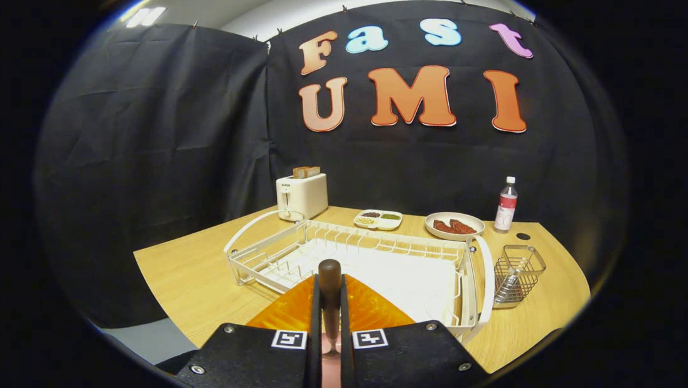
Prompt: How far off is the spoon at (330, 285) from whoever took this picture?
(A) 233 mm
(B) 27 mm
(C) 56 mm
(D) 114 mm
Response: (D)

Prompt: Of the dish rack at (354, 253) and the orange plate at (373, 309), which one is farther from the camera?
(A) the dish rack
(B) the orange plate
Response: (A)

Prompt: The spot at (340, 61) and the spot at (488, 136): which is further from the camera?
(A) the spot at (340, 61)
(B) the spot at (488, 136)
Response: (A)

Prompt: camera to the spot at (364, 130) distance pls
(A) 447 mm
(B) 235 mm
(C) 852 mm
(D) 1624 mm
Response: (C)

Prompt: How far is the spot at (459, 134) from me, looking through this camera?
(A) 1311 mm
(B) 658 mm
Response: (B)

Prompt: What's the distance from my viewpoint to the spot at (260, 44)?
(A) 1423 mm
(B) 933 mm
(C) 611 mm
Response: (B)

